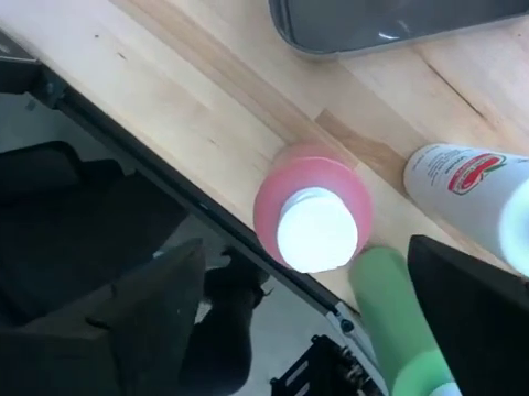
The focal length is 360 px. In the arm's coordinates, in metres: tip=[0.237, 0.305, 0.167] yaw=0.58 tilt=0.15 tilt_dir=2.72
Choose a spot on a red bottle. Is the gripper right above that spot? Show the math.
Red bottle: at (310, 215)
Going straight down, the gripper lands at: (316, 244)
Error right in the picture ≈ -0.003 m
Error up in the picture ≈ 0.010 m
Picture right, in the arm's axes = (cos(yaw), sin(yaw)) = (cos(0.58), sin(0.58)) = (0.836, 0.548)
Picture up, in the arm's axes = (-sin(yaw), cos(yaw)) = (-0.548, 0.836)
Move = error right × picture right + error up × picture up = -0.003 × (0.836, 0.548) + 0.010 × (-0.548, 0.836) = (-0.008, 0.007) m
New position = tip + move = (0.237, 0.305) + (-0.008, 0.007) = (0.229, 0.312) m
Length of the move = √((-0.008)² + 0.007²) = 0.011 m
Lined up (within 0.02 m)? 0.011 < 0.02, so yes
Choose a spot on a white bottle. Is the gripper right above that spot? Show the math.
White bottle: at (514, 215)
Going straight down, the gripper lands at: (316, 244)
Error right in the picture ≈ 0.078 m
Error up in the picture ≈ 0.004 m
Picture right, in the arm's axes = (cos(yaw), sin(yaw)) = (cos(0.58), sin(0.58)) = (0.836, 0.548)
Picture up, in the arm's axes = (-sin(yaw), cos(yaw)) = (-0.548, 0.836)
Move = error right × picture right + error up × picture up = 0.078 × (0.836, 0.548) + 0.004 × (-0.548, 0.836) = (0.063, 0.046) m
New position = tip + move = (0.237, 0.305) + (0.063, 0.046) = (0.300, 0.351) m
Length of the move = √(0.063² + 0.046²) = 0.078 m
Lined up (within 0.02 m)? 0.078 ≥ 0.02, so no
